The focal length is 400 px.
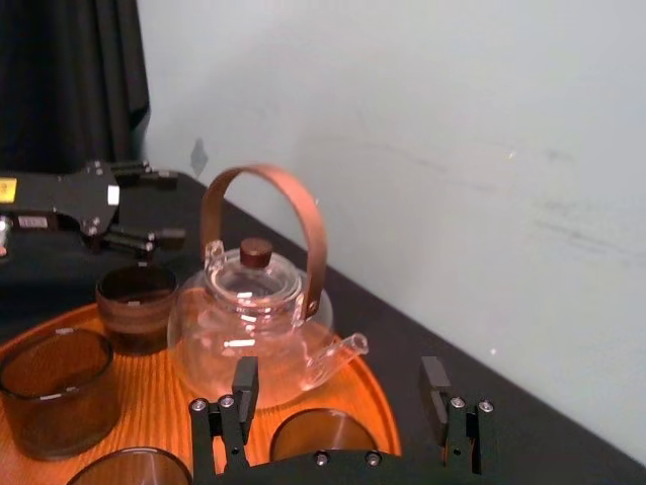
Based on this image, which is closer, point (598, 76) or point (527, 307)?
point (598, 76)

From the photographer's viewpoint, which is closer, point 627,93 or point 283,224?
point 627,93

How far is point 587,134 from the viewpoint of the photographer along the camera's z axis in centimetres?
32.3

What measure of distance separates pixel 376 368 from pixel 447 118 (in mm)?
262

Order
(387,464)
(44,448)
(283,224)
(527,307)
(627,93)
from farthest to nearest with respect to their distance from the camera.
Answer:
1. (283,224)
2. (527,307)
3. (627,93)
4. (44,448)
5. (387,464)

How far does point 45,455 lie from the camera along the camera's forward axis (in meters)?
0.26

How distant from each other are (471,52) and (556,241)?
0.19 metres

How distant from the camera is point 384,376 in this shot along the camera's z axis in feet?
1.26

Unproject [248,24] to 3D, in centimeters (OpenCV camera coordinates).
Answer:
(-11.2, -32.8, 60.3)

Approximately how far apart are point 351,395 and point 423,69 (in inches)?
13.06

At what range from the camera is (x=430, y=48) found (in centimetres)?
40.4

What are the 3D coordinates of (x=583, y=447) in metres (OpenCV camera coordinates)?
(0.225, 0.177, 0.337)

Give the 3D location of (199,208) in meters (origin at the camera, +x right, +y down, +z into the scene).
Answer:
(-0.212, -0.059, 0.688)

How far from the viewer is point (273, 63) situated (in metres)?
0.58

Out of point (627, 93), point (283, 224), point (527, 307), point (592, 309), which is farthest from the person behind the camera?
point (283, 224)

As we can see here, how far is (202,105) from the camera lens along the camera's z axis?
74.6cm

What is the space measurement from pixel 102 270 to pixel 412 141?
1.292 feet

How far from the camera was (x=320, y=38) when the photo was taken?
508 millimetres

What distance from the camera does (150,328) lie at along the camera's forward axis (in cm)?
34.6

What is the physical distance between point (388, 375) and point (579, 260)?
0.20 m

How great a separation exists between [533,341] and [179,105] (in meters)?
0.75

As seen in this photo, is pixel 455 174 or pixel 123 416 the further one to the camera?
pixel 455 174

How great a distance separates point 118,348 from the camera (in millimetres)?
353
